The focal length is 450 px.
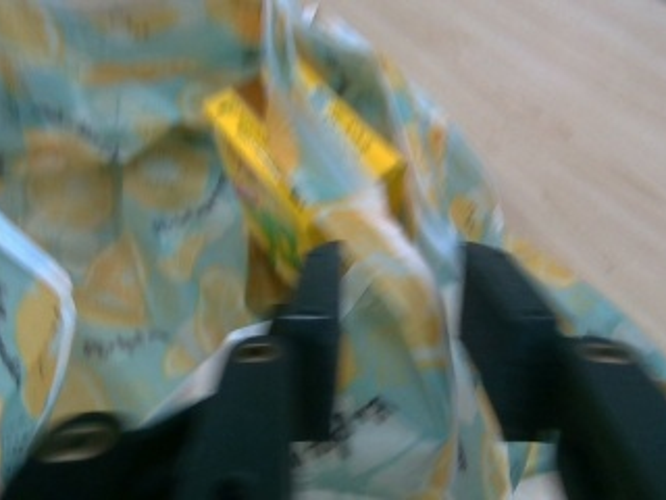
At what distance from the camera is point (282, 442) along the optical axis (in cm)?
5.0

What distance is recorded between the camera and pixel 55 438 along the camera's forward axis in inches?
2.26

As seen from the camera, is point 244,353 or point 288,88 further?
point 288,88

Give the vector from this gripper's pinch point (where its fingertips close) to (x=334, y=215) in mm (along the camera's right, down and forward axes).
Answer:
(-16, -15, 5)

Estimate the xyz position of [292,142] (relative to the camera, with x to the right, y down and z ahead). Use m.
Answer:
(-0.012, -0.033, 0.139)

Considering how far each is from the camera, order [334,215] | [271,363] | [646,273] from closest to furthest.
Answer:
[271,363] < [334,215] < [646,273]

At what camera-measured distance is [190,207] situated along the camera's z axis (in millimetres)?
253

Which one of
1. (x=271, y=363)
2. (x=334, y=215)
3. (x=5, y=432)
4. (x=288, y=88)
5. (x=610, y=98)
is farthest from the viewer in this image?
(x=610, y=98)

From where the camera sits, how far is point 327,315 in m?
0.074

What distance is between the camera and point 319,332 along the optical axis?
2.87 inches

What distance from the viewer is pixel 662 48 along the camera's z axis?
321mm

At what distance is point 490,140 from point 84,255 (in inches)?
9.63

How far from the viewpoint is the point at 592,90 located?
302 millimetres

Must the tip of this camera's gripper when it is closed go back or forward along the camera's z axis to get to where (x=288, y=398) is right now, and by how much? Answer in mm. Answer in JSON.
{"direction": "back", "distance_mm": 53}

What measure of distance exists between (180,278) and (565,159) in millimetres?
238

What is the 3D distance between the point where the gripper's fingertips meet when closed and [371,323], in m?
0.014

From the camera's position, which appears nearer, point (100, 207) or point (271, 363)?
point (271, 363)

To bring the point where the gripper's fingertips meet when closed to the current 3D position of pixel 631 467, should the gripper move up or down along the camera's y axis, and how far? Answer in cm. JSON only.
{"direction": "down", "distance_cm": 1.7}

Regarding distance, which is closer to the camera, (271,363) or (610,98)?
(271,363)

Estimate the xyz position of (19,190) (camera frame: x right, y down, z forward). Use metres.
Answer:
(-0.166, -0.032, 0.251)

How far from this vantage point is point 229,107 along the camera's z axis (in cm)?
15.1

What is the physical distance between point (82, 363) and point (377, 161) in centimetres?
17.0

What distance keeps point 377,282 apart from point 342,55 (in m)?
0.114

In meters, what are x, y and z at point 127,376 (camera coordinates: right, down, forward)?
(-0.093, 0.058, 0.213)

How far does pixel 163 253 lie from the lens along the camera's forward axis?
0.243 metres
